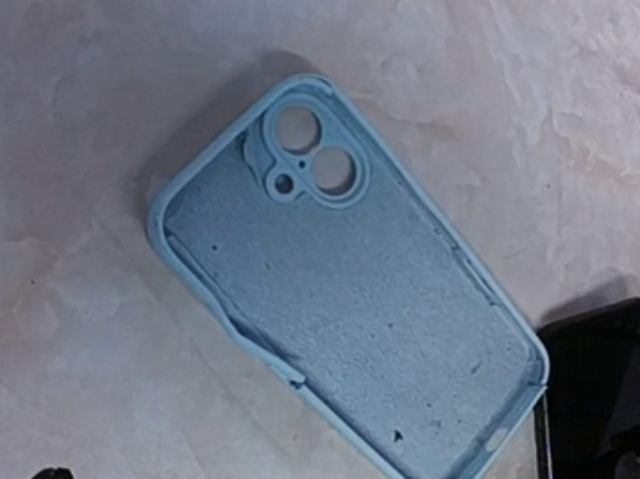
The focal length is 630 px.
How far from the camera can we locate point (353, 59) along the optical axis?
210mm

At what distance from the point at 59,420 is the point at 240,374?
0.188 ft

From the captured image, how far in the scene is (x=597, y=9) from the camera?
10.53 inches

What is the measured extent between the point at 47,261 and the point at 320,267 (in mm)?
85

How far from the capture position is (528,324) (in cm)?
23.1

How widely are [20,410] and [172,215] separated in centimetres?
7.3

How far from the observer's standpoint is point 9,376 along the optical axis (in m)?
0.162

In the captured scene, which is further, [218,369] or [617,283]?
[617,283]

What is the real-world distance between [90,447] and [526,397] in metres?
0.161

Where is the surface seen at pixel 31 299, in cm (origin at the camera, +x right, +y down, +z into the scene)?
(-8.1, 1.8, 16.6)

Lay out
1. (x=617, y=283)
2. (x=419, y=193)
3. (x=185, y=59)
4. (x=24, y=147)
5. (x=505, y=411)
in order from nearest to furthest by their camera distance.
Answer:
(x=24, y=147) → (x=185, y=59) → (x=419, y=193) → (x=505, y=411) → (x=617, y=283)

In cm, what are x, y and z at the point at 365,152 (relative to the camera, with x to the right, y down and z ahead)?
(1.5, -2.9, 20.9)

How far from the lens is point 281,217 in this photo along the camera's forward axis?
19.8cm

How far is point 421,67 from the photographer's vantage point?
0.728 feet

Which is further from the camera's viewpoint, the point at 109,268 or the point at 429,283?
the point at 429,283

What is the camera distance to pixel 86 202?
0.173 m

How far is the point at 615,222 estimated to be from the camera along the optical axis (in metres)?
0.268

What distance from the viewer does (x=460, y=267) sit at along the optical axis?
0.226m

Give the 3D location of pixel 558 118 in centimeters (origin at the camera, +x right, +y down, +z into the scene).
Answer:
(10.2, -5.0, 25.2)

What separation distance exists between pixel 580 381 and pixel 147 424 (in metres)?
0.172

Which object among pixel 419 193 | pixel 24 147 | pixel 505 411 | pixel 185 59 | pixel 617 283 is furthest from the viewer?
pixel 617 283

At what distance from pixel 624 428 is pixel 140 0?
258 millimetres
